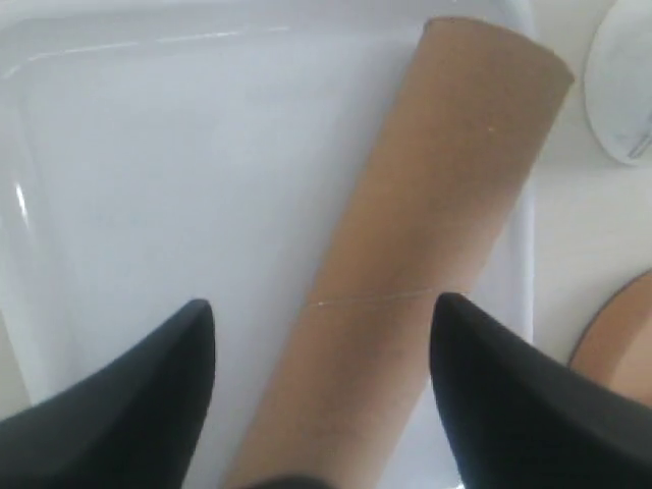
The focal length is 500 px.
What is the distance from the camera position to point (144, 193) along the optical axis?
0.167m

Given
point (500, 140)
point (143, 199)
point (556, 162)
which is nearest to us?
point (500, 140)

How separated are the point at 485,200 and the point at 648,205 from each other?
13.3 centimetres

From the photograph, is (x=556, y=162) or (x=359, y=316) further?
(x=556, y=162)

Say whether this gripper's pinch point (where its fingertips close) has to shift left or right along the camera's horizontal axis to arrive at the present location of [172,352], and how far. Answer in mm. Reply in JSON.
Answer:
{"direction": "left", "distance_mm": 28}

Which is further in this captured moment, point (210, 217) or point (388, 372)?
point (210, 217)

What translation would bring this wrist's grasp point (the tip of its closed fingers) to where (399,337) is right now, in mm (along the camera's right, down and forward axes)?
(21, 2, 29)

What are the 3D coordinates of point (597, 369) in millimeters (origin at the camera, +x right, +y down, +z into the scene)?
(122, 66, 226)

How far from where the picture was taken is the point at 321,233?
7.39 inches

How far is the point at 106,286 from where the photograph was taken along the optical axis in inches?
6.72

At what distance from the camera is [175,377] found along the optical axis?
8.7 centimetres

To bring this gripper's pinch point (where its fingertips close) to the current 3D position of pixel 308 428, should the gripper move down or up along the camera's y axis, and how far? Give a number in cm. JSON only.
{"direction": "down", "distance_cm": 3.2}

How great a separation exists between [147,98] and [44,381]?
0.102 meters

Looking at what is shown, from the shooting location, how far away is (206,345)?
107 millimetres

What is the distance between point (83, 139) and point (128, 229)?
0.032 meters

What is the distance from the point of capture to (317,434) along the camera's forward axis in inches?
6.13

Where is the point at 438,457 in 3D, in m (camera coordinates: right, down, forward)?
(0.052, 0.107, 0.230)

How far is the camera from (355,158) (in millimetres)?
184

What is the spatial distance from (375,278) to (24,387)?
126mm

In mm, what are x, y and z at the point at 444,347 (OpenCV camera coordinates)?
(26, 27, 110)

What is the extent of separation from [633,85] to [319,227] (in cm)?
12.5

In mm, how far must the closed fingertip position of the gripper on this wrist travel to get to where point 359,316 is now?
29

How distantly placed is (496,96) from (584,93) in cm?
9.3

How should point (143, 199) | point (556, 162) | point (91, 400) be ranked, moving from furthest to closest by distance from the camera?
point (556, 162)
point (143, 199)
point (91, 400)

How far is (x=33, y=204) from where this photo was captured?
0.158m

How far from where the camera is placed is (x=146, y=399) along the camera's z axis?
0.072 m

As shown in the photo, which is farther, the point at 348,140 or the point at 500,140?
the point at 348,140
